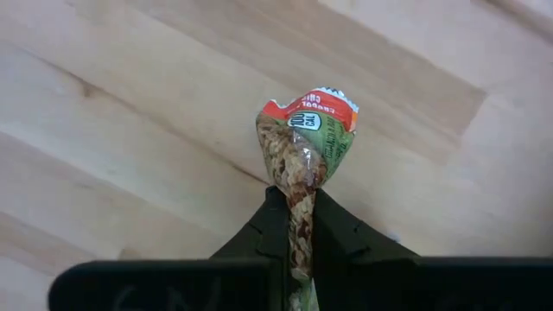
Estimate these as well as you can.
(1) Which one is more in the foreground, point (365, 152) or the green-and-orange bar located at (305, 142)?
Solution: green-and-orange bar located at (305, 142)
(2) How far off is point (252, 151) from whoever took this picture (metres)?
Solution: 0.148
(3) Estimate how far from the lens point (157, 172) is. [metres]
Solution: 0.151
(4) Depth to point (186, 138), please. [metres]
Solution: 0.148
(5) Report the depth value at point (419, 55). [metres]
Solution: 0.139
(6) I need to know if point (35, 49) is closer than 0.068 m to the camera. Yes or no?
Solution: no
